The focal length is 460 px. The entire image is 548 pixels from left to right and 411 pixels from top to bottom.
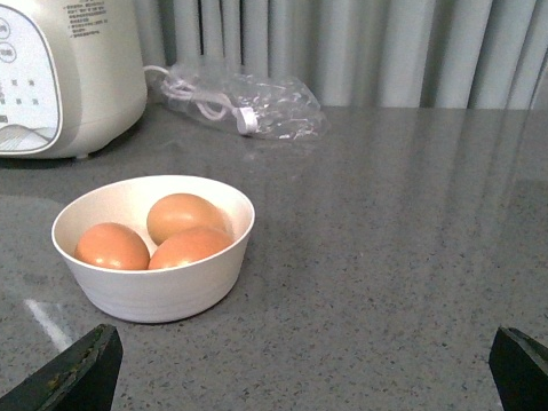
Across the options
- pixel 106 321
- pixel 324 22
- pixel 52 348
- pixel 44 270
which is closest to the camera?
pixel 52 348

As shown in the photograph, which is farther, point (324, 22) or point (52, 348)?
point (324, 22)

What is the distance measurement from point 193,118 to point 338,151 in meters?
0.207

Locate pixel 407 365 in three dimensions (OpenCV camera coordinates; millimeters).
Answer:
(70, 84, 234)

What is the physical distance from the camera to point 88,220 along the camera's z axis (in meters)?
0.288

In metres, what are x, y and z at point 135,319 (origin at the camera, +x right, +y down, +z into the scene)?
(-0.077, 0.064, 0.249)

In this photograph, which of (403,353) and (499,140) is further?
(499,140)

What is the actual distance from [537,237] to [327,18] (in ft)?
1.436

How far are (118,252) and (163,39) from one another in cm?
50.0

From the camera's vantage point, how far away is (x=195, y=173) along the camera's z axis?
45.6cm

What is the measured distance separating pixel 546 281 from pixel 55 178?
422 millimetres

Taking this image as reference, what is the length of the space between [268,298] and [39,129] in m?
0.284

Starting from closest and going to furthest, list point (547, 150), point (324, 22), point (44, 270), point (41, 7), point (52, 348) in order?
point (52, 348)
point (44, 270)
point (41, 7)
point (547, 150)
point (324, 22)

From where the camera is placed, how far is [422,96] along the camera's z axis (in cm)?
72.0

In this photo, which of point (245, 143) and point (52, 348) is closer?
point (52, 348)

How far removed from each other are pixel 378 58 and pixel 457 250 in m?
0.442

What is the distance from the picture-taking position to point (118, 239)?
0.259 metres

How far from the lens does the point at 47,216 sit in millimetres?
368

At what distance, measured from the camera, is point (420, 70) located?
2.238 ft

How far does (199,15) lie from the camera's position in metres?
0.650

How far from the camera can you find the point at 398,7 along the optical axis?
0.649 meters

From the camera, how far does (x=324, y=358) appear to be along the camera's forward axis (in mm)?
237

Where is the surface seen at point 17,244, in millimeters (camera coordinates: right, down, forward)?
(-190, 29, 330)
